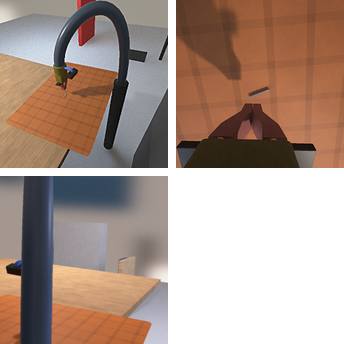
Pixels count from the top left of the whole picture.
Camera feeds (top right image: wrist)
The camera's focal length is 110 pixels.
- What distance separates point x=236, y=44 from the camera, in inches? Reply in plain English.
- The range from the camera to point x=236, y=44 is 6 inches.
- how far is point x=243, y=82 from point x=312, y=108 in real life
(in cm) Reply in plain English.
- The real-world distance between point x=312, y=108 and point x=243, y=82 is approximately 12 centimeters.
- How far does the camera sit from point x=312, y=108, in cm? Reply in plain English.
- In camera coordinates, point x=312, y=108 has a depth of 18 centimeters.
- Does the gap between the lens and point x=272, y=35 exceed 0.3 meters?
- no
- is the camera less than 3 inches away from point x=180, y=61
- no
